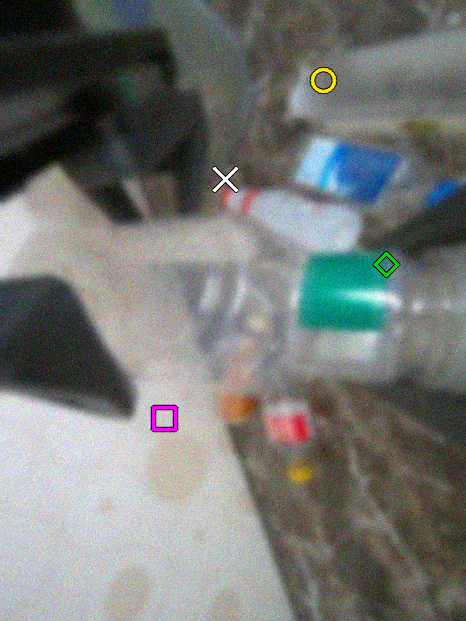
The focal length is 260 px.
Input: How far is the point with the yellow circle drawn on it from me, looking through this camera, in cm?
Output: 25.5 cm.
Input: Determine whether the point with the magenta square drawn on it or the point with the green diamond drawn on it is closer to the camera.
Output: Closer: the point with the green diamond drawn on it
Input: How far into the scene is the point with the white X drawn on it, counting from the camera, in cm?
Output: Depth: 43.1 cm.
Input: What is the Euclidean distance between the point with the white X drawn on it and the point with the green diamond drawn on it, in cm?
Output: approx 42.1 cm
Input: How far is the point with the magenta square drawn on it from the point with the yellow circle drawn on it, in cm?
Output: ~50.0 cm
